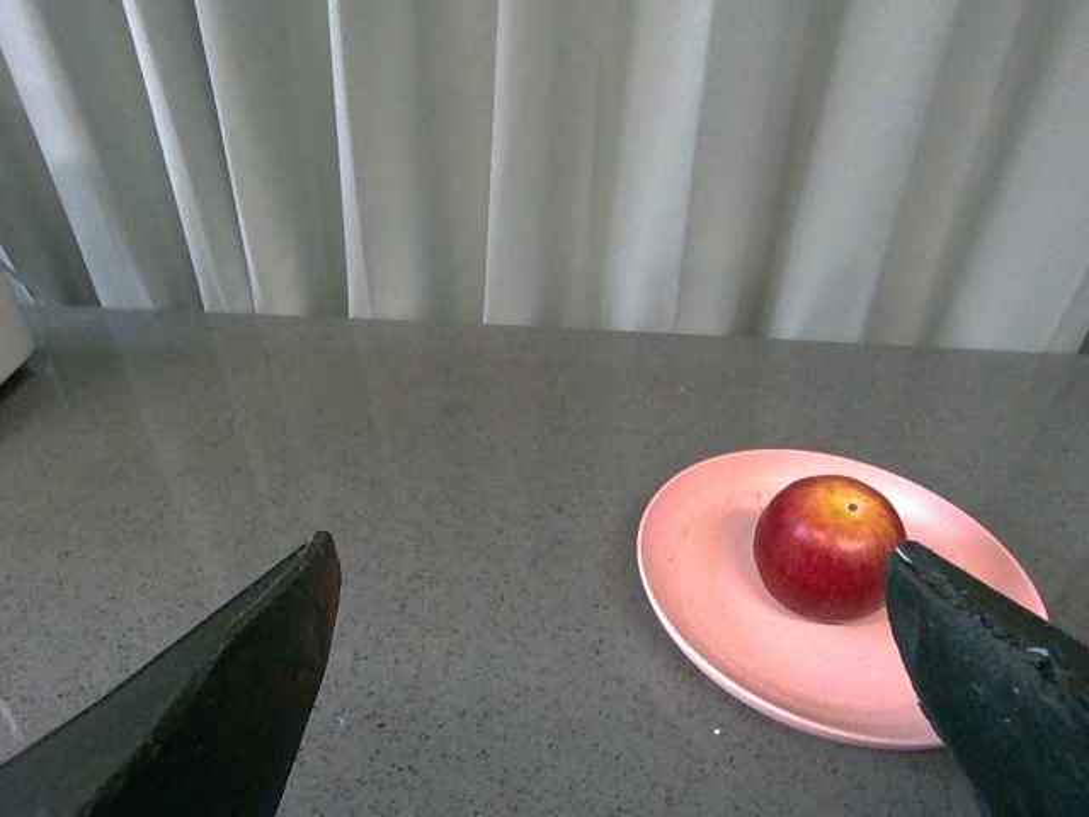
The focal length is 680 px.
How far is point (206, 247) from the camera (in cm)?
72.3
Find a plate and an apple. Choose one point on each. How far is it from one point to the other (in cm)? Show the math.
Plate: pixel (742, 647), depth: about 37.1 cm
Apple: pixel (829, 528), depth: about 35.6 cm
Offset in the image plane: about 7.9 cm
Depth offset = 37.1 - 35.6 = 1.5 cm
Total distance = sqrt(offset in the image plane^2 + depth offset^2) = sqrt(7.9^2 + 1.5^2) = 8.0 cm
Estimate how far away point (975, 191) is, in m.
0.636
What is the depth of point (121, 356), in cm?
68.8
